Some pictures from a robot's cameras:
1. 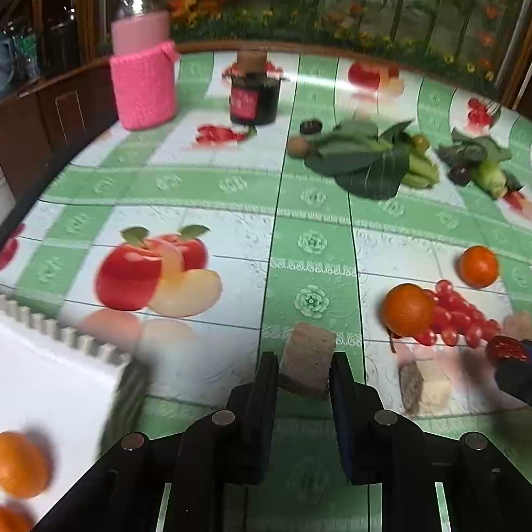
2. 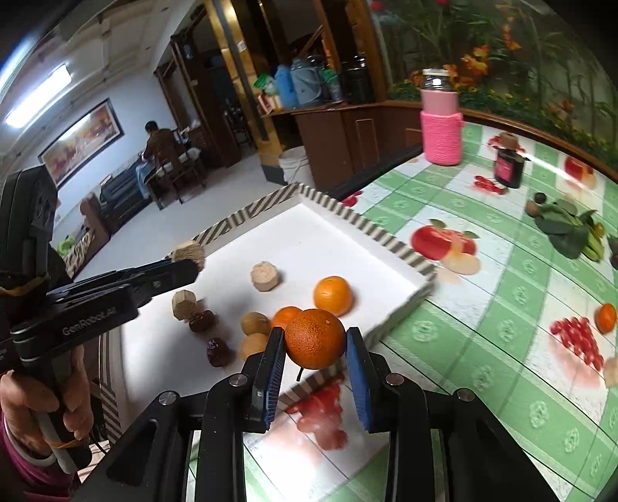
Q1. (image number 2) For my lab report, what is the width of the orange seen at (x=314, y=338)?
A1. Around 2.9 cm across.

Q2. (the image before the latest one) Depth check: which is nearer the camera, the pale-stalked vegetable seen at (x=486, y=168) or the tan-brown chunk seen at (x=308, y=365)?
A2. That's the tan-brown chunk.

